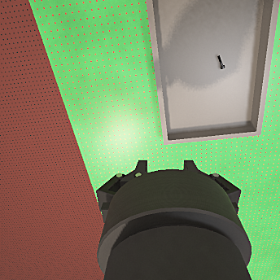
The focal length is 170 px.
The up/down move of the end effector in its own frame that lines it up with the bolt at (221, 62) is 8.4 cm up.
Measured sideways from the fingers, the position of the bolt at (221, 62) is 7.5 cm right.
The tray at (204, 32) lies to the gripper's right.
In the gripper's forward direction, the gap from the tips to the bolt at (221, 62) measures 10.4 cm.
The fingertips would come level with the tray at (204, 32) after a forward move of 10.9 cm.
